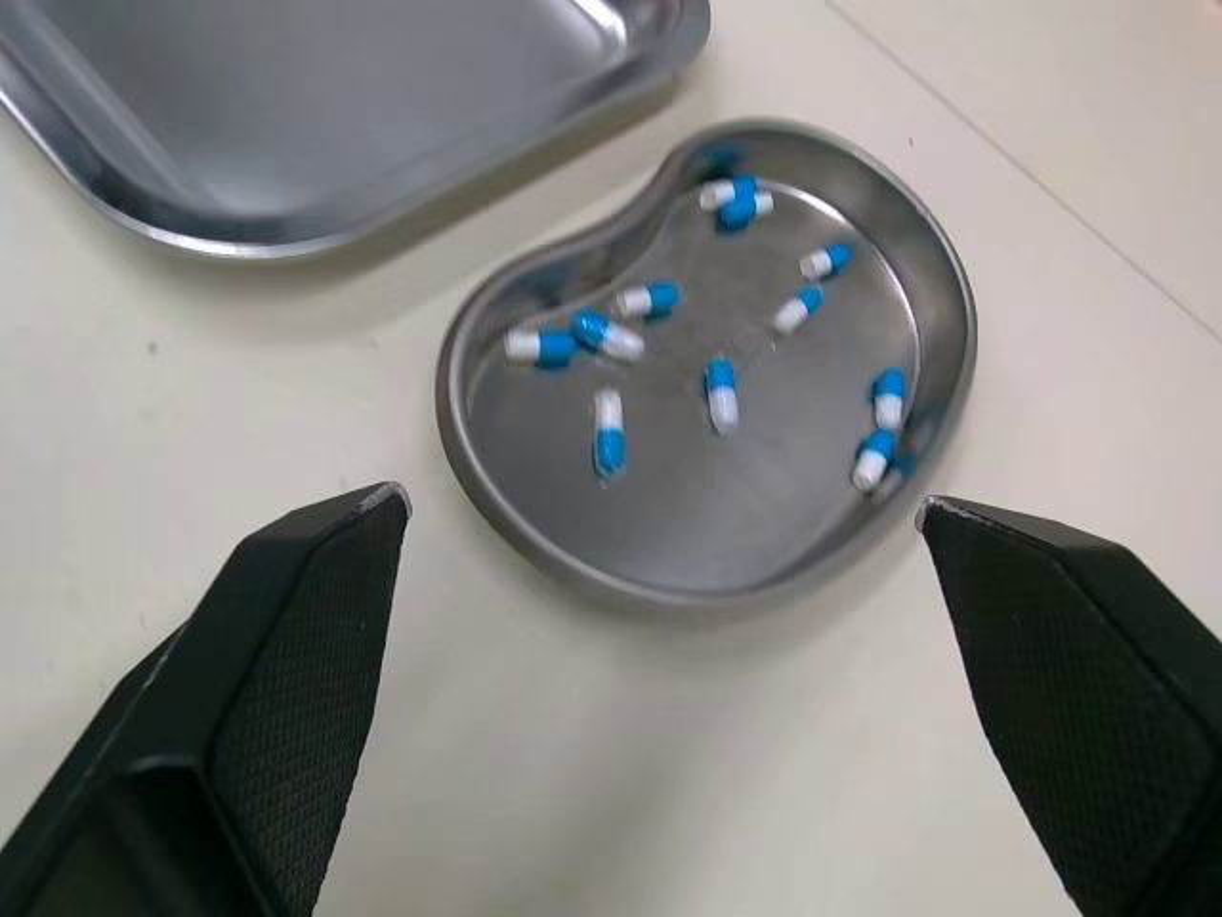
Side to side, the width of the tray seen at (745, 516) is about 0.113 m.
The blue-white capsule seen at (718, 377) is at a depth of 0.220 m.
